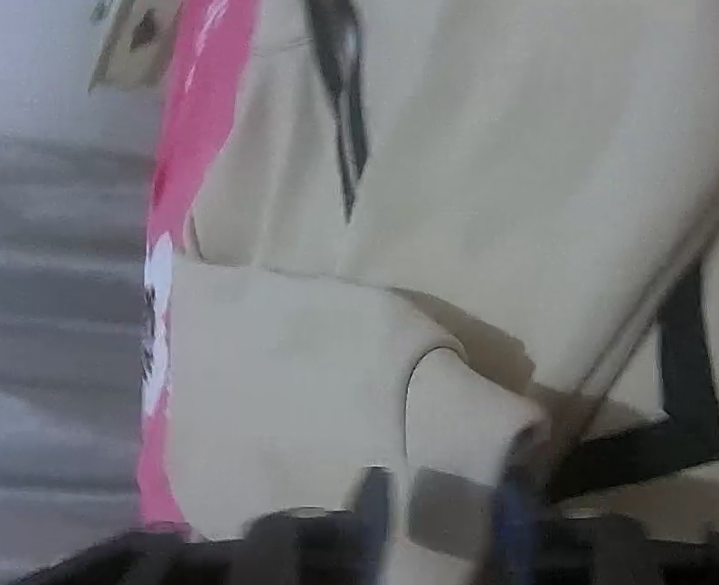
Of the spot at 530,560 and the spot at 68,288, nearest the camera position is the spot at 530,560.
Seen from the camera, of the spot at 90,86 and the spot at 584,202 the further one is the spot at 90,86.
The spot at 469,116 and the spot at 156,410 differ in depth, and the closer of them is the spot at 469,116.
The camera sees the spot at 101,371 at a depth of 60.4 inches.
